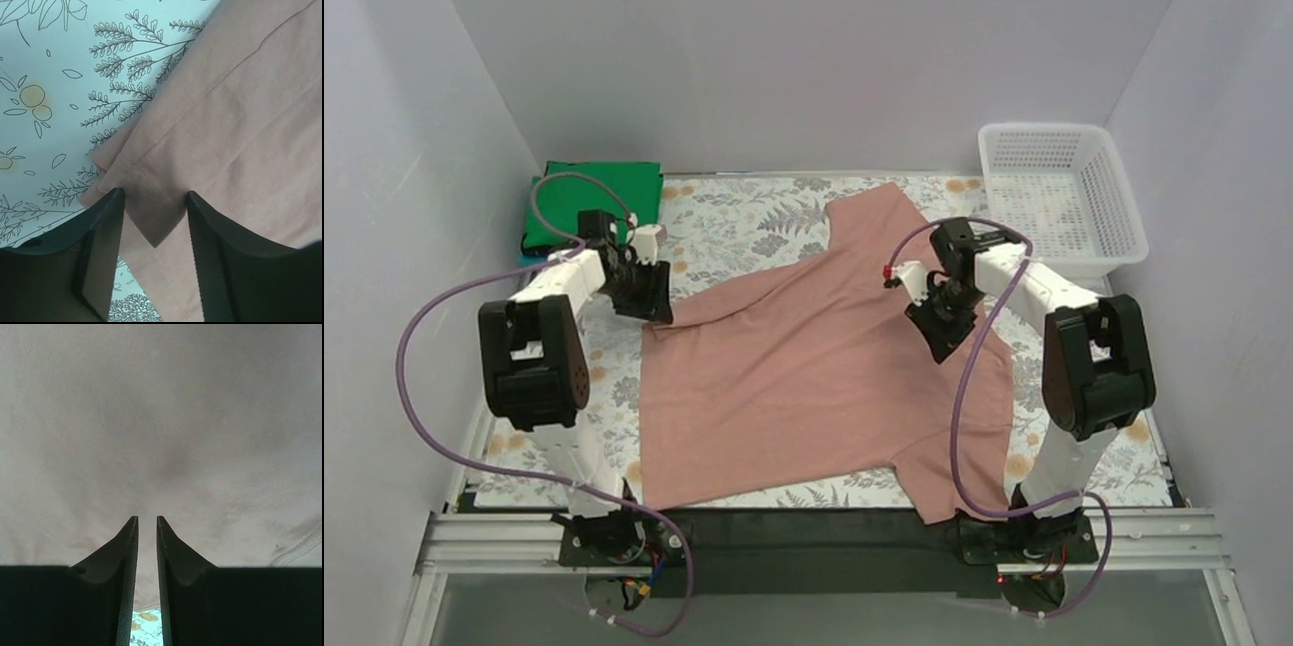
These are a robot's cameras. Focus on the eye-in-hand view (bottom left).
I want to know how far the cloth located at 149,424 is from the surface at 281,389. 7.2 centimeters.
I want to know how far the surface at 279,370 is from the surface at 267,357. 0.9 centimeters.
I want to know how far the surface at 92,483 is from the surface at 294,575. 17.1 centimeters.
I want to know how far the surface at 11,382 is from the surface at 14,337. 2.6 centimeters.
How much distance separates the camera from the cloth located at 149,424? 15.6 centimeters.
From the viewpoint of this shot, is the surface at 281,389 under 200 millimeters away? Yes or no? Yes.
